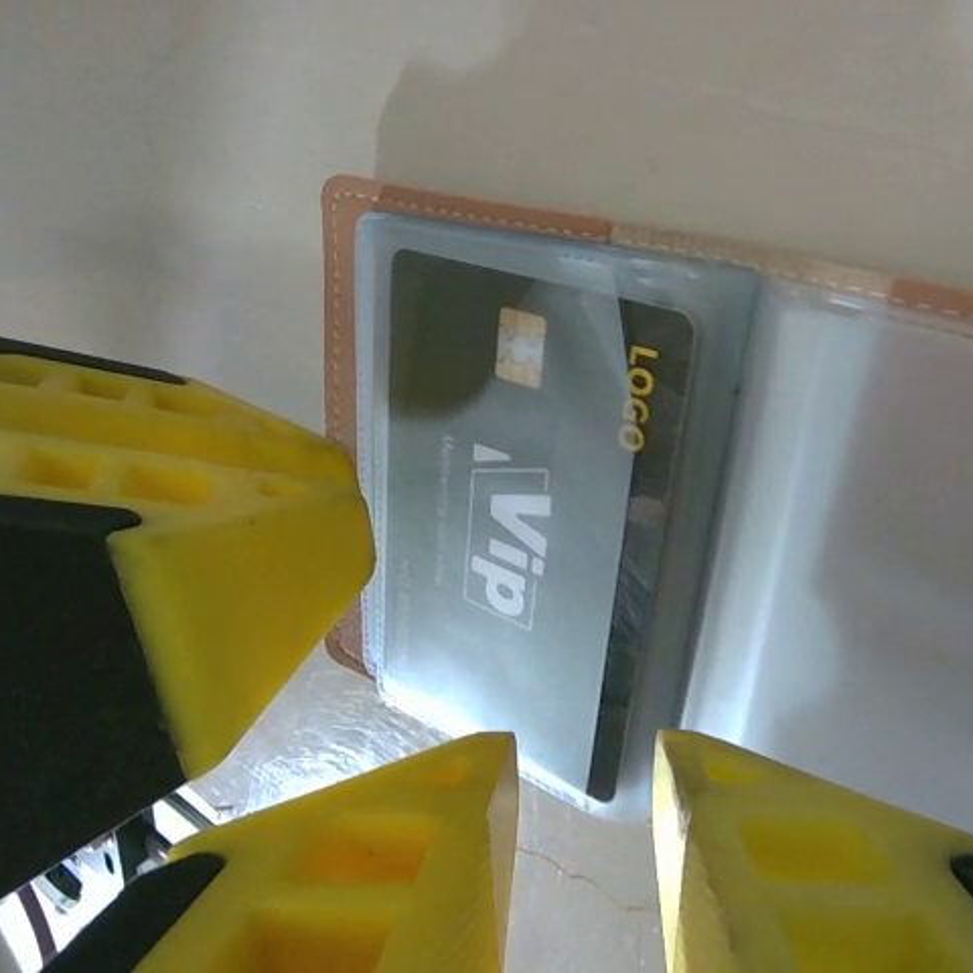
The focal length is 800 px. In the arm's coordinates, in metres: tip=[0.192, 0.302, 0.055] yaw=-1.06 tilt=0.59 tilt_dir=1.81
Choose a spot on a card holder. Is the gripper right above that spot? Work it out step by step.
Card holder: at (941, 562)
Spot straight below the gripper: (704, 653)
Gap right in the picture ≈ 0.029 m
Gap up in the picture ≈ 0.019 m
Picture right, in the arm's axes = (cos(yaw), sin(yaw)) = (cos(-1.06), sin(-1.06)) = (0.489, -0.872)
Picture up, in the arm's axes = (-sin(yaw), cos(yaw)) = (0.872, 0.489)
Move = gap right · picture right + gap up · picture up = 0.029 · (0.489, -0.872) + 0.019 · (0.872, 0.489) = (0.031, -0.016) m
New position = tip + move = (0.192, 0.302) + (0.031, -0.016) = (0.223, 0.286) m
Length of the move = √(0.031² + (-0.016)²) = 0.035 m
Lined up (within 0.02 m)? 0.035 ≥ 0.02, so no
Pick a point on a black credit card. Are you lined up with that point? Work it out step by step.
Black credit card: at (536, 394)
Spot straight below the gripper: (704, 653)
Gap right in the picture ≈ -0.027 m
Gap up in the picture ≈ 0.037 m
Picture right, in the arm's axes = (cos(yaw), sin(yaw)) = (cos(-1.06), sin(-1.06)) = (0.489, -0.872)
Picture up, in the arm's axes = (-sin(yaw), cos(yaw)) = (0.872, 0.489)
Move = gap right · picture right + gap up · picture up = -0.027 · (0.489, -0.872) + 0.037 · (0.872, 0.489) = (0.019, 0.042) m
New position = tip + move = (0.192, 0.302) + (0.019, 0.042) = (0.211, 0.344) m
Length of the move = √(0.019² + 0.042²) = 0.046 m
Lined up (within 0.02 m)? 0.046 ≥ 0.02, so no
